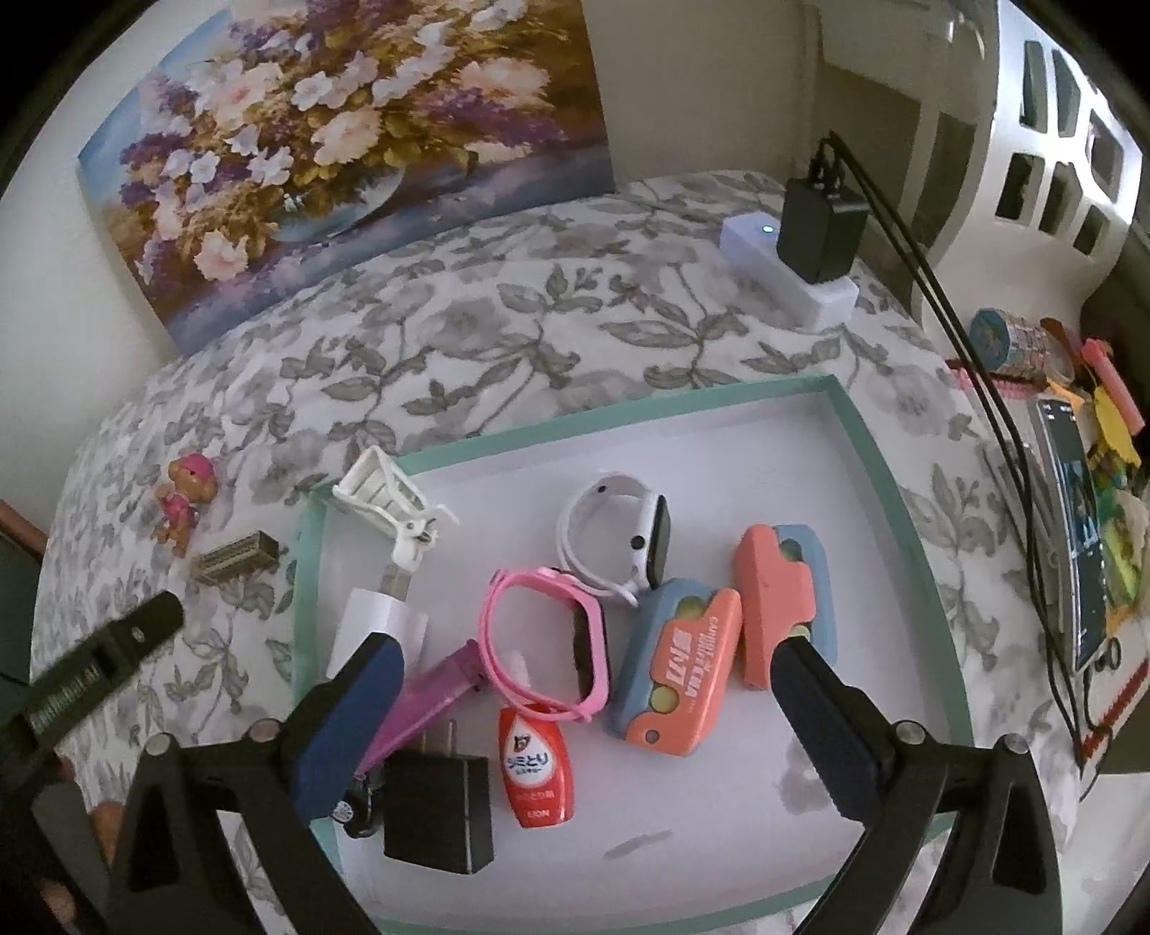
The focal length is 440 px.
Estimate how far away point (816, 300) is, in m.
0.240
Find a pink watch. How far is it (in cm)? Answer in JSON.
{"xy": [548, 582], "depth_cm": 17.9}
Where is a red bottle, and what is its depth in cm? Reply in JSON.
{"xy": [532, 751], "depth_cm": 15.5}
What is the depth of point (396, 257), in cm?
37.6
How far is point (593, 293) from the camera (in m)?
0.297
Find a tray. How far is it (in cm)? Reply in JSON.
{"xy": [732, 832], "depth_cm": 14.4}
